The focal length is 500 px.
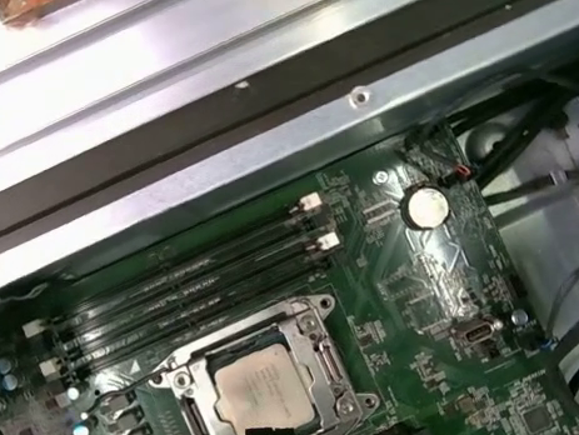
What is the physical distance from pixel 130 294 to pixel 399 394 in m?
0.146

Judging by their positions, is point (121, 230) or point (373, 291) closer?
point (121, 230)

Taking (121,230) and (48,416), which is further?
(48,416)

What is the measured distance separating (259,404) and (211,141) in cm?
17.3

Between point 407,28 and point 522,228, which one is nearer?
point 407,28

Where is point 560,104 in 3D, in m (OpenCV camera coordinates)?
(0.139, -0.058, 0.273)

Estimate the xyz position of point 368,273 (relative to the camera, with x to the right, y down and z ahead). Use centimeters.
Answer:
(4.0, 2.9, 25.6)

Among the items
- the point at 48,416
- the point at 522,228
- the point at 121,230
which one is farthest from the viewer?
the point at 522,228

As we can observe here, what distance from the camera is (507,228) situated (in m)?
0.279

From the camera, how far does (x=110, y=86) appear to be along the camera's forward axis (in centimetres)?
27.6

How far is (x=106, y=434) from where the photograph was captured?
238 mm

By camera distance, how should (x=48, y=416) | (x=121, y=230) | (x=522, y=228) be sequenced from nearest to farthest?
(x=121, y=230), (x=48, y=416), (x=522, y=228)

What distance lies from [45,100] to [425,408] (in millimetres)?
264

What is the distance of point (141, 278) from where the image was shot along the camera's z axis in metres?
0.245

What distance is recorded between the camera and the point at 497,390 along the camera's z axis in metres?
0.258

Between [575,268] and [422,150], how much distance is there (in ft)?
0.353

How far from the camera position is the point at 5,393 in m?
0.237

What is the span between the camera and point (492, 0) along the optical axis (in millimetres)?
110

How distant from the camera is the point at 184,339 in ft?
0.806

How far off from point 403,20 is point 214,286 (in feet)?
0.558

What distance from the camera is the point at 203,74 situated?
282 millimetres

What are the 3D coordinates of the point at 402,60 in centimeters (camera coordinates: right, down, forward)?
(2.3, -3.2, 10.8)
